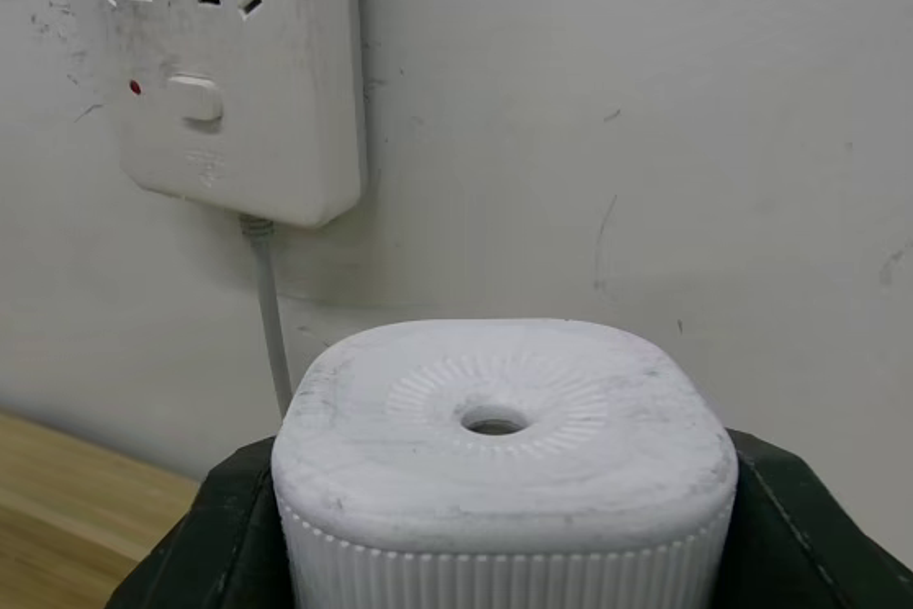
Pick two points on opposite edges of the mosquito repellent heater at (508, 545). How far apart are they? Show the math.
True size ~ 5.1 cm
Edge pixels: (287, 545), (724, 545)
Size in pixels = 724 - 287 = 437 px
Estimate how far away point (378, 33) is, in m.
0.187
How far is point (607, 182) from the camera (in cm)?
18.7
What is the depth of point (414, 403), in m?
0.087
